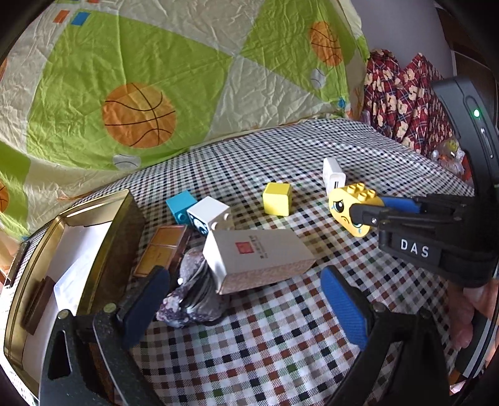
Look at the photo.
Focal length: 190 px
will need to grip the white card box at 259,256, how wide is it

4.3 cm

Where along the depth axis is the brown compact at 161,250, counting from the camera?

18.1 cm

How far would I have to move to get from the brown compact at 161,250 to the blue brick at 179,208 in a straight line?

5.4 cm

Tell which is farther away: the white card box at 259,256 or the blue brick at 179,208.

the blue brick

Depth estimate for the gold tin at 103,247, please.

14.7 cm

